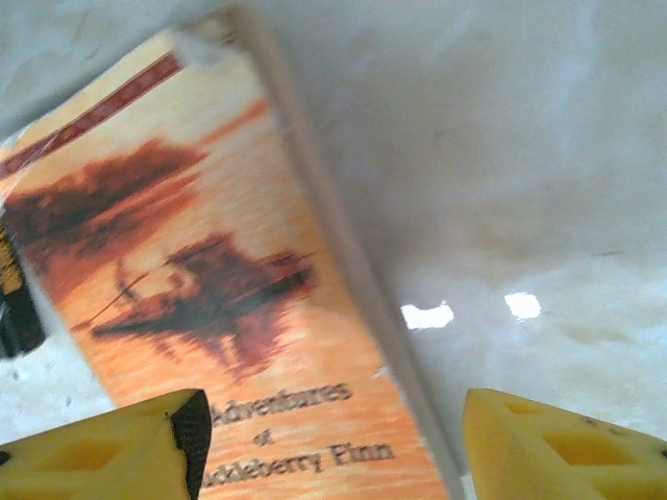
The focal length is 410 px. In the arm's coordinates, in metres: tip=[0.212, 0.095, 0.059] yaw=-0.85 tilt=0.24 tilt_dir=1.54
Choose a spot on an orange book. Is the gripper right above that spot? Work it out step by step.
Orange book: at (208, 281)
Spot straight below the gripper: (350, 354)
Gap right in the image ≈ -0.042 m
Gap up in the image ≈ 0.019 m
Image right, in the arm's axes = (cos(yaw), sin(yaw)) = (cos(-0.85), sin(-0.85)) = (0.660, -0.751)
Image up, in the arm's axes = (-sin(yaw), cos(yaw)) = (0.751, 0.660)
Move = gap right × image right + gap up × image up = -0.042 × (0.660, -0.751) + 0.019 × (0.751, 0.660) = (-0.013, 0.044) m
Target = tip + move = (0.212, 0.095) + (-0.013, 0.044) = (0.199, 0.139) m
Distance to move = √((-0.013)² + 0.044²) = 0.046 m
Lined up (within 0.02 m)? 0.046 ≥ 0.02, so no
